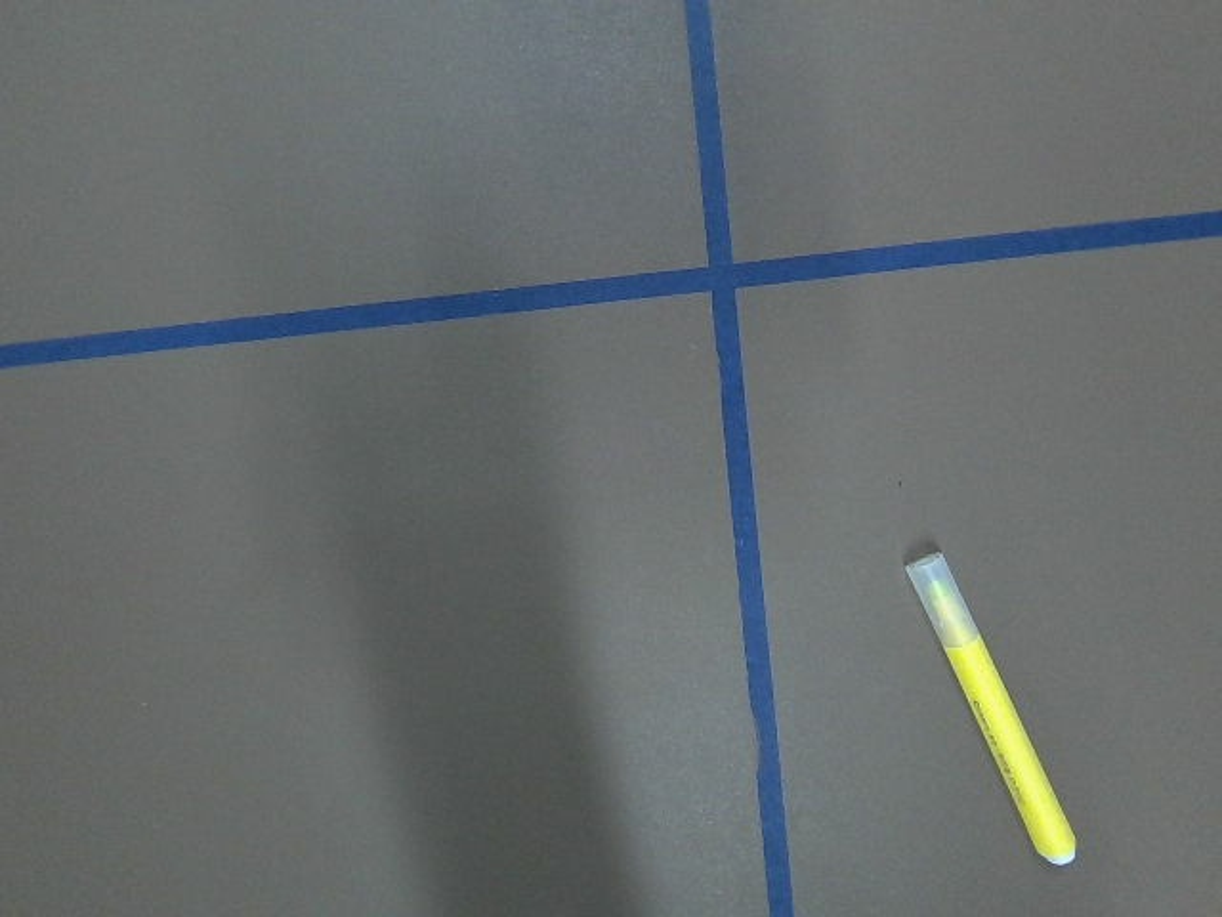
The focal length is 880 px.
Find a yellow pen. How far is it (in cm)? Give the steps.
Position in the image: (948, 612)
Edge pixels: (922, 559), (1065, 863)
Size in pixels = sqrt((1065 - 922)**2 + (863 - 559)**2) = 336 px
Actual size ~ 13.5 cm
Depth = focal length * actual size / size in pixels = 880 * 13.5 / 336 = 35.4 cm
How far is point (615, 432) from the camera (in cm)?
36.8
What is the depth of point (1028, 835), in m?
0.365
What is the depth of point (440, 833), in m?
0.379
